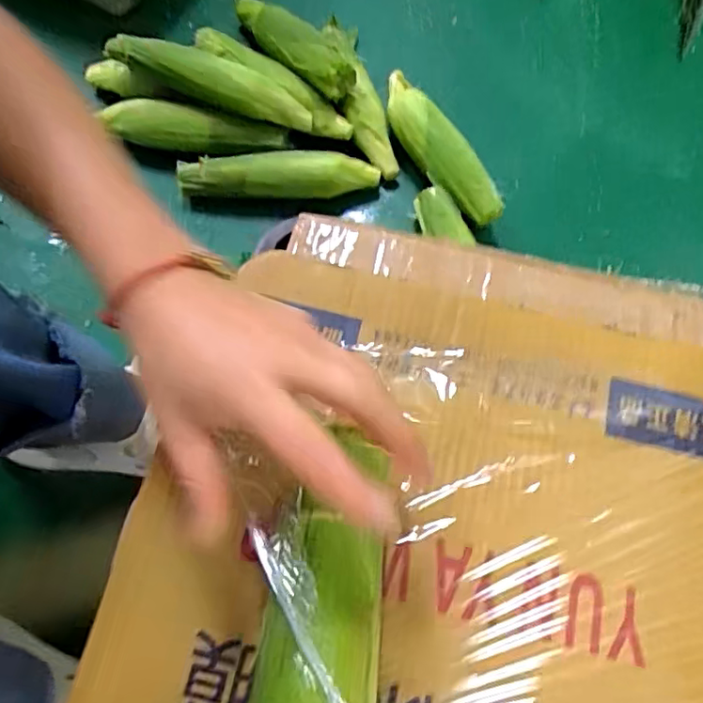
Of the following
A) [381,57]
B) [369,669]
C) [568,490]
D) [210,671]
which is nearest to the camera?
[369,669]

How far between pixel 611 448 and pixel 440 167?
0.478 m

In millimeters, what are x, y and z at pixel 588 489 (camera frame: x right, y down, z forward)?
(131, 76, 328)

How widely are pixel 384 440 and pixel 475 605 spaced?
0.118m

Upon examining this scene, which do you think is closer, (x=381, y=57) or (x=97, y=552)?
(x=97, y=552)

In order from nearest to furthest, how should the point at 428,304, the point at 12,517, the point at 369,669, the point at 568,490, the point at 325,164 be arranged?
the point at 369,669, the point at 568,490, the point at 428,304, the point at 12,517, the point at 325,164

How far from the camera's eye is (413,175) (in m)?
0.745

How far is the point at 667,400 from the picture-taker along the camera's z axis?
0.347 metres

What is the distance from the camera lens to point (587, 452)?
1.095 feet

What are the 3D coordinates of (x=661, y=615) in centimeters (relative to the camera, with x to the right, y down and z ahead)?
(15.8, 13.4, 30.2)

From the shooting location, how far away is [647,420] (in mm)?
343

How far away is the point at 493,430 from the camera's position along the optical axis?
339 mm

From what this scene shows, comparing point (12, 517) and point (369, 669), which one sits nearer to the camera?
point (369, 669)

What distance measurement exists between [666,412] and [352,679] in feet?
0.756

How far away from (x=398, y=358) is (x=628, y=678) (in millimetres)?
200

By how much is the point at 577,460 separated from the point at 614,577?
62 mm

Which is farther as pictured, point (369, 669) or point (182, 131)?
point (182, 131)

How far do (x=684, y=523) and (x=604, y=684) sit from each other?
9.5 centimetres

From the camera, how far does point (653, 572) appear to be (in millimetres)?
311

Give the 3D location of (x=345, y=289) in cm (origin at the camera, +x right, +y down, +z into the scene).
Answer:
(-0.4, -3.9, 37.1)

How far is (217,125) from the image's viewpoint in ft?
2.370

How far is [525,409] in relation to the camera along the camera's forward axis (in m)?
0.344

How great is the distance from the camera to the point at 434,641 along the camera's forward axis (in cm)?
30.3
